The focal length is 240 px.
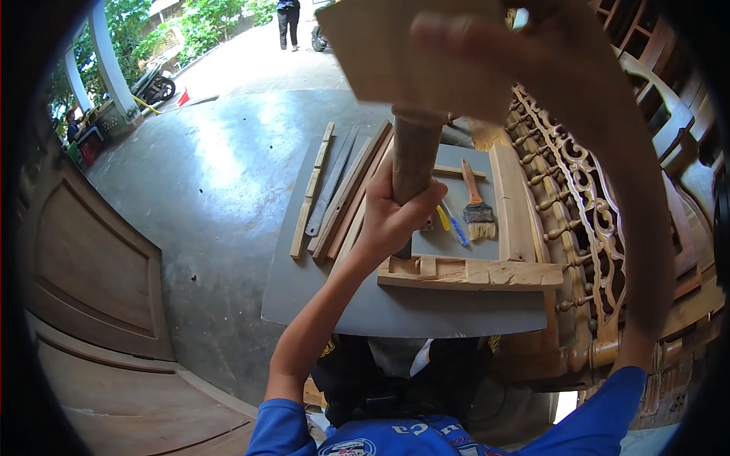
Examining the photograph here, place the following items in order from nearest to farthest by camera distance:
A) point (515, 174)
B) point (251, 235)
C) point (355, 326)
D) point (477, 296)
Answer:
point (355, 326)
point (477, 296)
point (515, 174)
point (251, 235)

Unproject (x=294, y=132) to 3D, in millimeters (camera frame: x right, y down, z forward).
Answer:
(-485, -597, 1248)

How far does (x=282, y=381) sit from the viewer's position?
223 millimetres

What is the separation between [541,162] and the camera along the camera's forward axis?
2.364 ft

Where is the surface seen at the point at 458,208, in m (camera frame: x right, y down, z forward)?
(0.148, -0.044, 0.402)

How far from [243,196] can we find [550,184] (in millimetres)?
1330

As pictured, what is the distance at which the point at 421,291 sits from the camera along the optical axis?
0.329 m

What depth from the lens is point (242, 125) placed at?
1.346 metres

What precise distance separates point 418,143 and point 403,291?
0.760ft

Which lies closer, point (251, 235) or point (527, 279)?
point (527, 279)

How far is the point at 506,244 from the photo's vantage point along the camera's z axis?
34.3 cm

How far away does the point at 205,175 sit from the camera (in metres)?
1.059

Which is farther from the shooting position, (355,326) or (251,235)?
(251,235)

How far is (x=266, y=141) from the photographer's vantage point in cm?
121.2

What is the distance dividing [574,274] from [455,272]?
52.4 centimetres

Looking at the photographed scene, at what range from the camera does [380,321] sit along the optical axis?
0.993 ft

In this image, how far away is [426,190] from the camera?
18.3 centimetres

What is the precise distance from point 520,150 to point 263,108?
5.813ft

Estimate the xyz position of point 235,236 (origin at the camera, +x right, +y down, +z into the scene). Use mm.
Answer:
(-613, 15, 895)

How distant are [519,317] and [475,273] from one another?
12.1 centimetres

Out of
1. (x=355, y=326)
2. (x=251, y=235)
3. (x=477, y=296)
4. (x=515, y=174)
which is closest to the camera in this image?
(x=355, y=326)

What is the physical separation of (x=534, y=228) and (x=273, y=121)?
156.5cm
